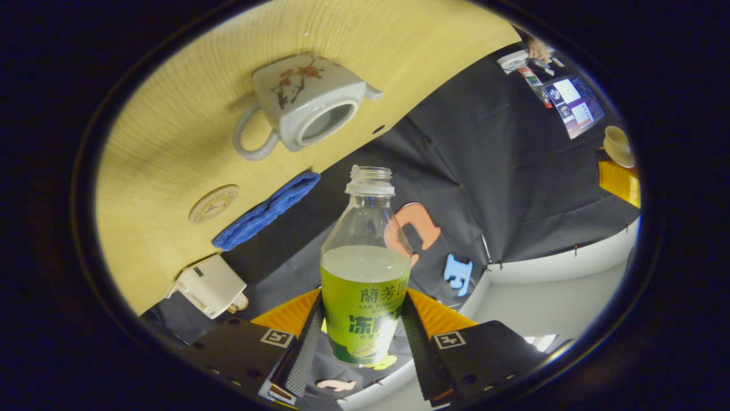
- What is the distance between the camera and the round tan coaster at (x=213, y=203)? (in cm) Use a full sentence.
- The estimated depth of the round tan coaster at (x=213, y=203) from the camera is 21.6 centimeters.
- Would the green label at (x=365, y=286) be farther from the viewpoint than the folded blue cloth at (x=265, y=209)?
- No
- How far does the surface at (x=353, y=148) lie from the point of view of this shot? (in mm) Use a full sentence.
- Looking through the camera, the surface at (x=353, y=148) is about 708 millimeters away.
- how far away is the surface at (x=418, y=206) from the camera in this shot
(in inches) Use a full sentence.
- From the lens, the surface at (x=418, y=206) is about 37.1 inches away.
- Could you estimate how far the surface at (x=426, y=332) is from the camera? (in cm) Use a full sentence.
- The surface at (x=426, y=332) is at a depth of 7.4 centimeters.
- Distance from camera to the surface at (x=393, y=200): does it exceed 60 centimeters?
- Yes
